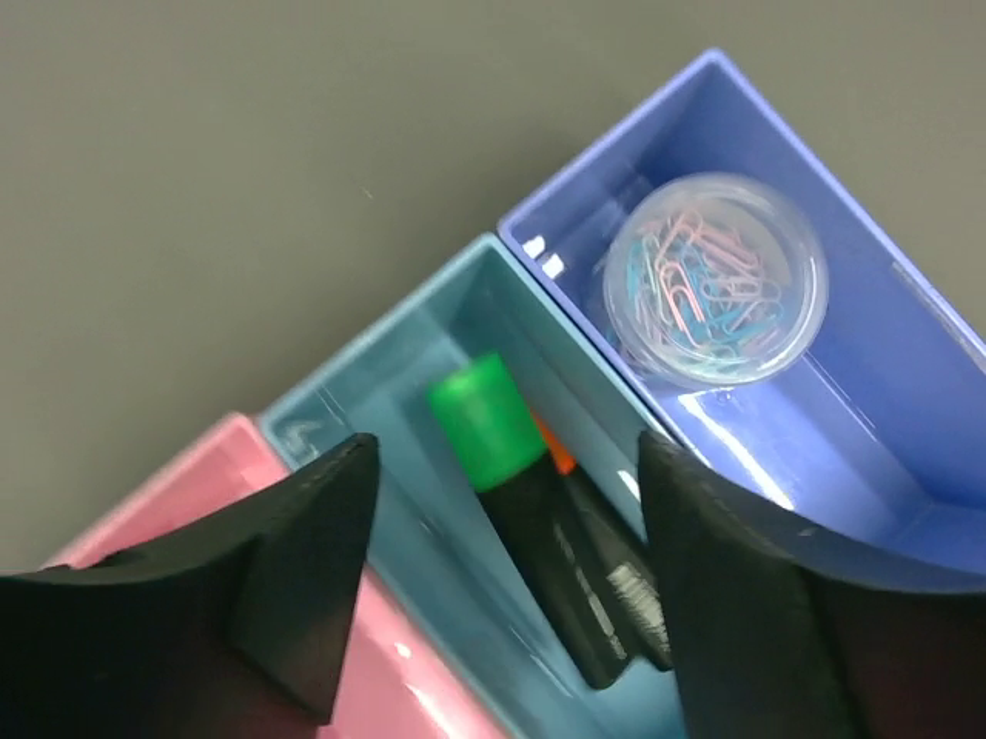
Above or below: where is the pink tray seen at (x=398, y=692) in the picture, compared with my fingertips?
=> Below.
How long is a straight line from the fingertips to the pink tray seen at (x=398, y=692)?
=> 0.115 m.
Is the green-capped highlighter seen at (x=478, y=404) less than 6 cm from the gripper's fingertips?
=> Yes.
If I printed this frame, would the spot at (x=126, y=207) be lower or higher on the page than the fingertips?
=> Higher.
